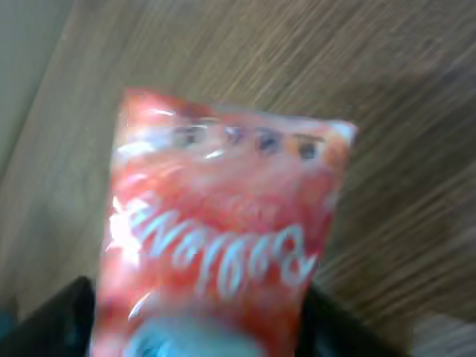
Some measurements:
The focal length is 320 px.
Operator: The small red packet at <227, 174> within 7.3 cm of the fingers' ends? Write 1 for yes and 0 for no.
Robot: 1
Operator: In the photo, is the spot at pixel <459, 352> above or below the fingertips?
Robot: below
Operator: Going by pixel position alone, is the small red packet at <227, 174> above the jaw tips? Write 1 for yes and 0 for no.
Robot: 1
